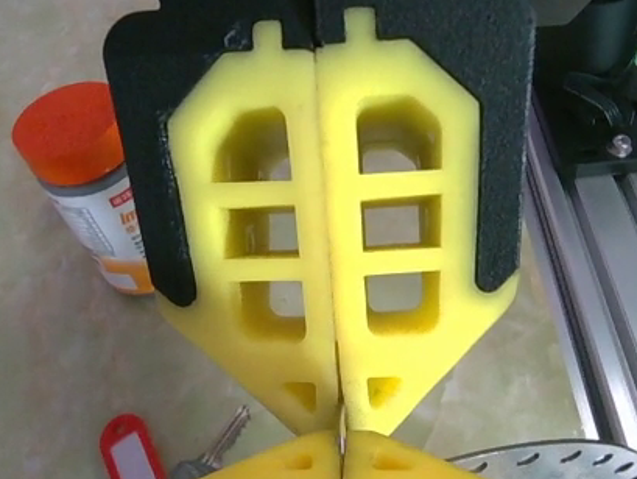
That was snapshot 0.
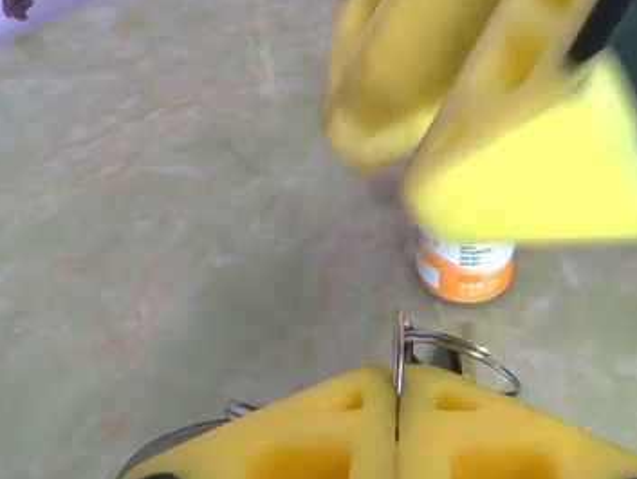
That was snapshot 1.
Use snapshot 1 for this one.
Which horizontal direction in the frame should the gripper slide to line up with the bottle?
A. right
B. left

A

